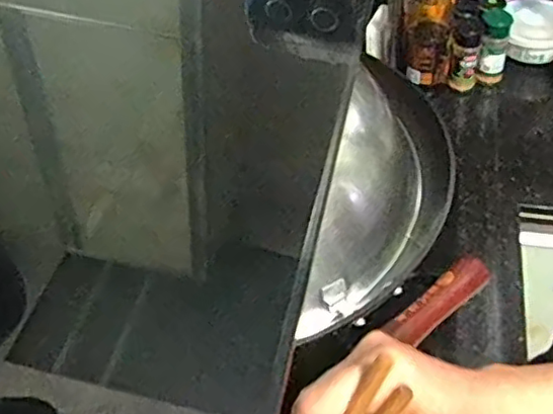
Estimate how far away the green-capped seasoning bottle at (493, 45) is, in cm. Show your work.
Endpoints: (498, 7), (491, 84)
Physical size ≈ 10.9 cm
Apparent size = √((498 - 491)² + (84 - 7)²) = 77 px
Focal length ≈ 650 px
Distance from the camera = focal length × physical size / apparent size = 650 × 10.9 / 77 = 92.0 cm
